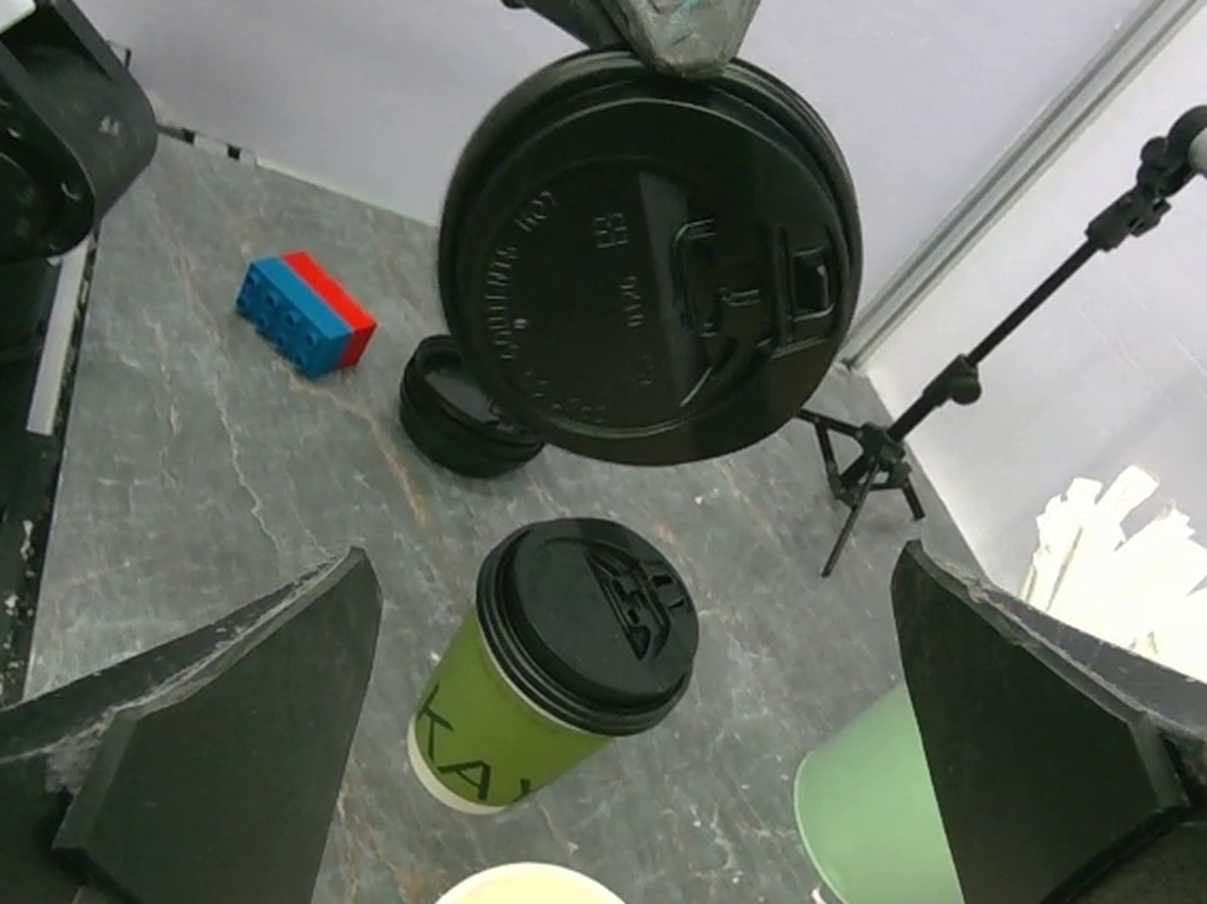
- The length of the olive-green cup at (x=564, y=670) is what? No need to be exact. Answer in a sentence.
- The longest measurement of the olive-green cup at (x=564, y=670) is around 13 cm.
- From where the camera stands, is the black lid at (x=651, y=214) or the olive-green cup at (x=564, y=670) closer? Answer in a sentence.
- Measured from the camera, the closer of the black lid at (x=651, y=214) and the olive-green cup at (x=564, y=670) is the black lid.
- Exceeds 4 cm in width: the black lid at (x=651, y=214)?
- Yes
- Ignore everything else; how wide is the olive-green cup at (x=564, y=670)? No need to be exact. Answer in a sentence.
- A gripper closing on the olive-green cup at (x=564, y=670) needs an opening of about 8 cm.
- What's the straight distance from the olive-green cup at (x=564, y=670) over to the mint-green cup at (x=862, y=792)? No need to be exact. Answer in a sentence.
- The 3D distance between the olive-green cup at (x=564, y=670) and the mint-green cup at (x=862, y=792) comes to 22 cm.
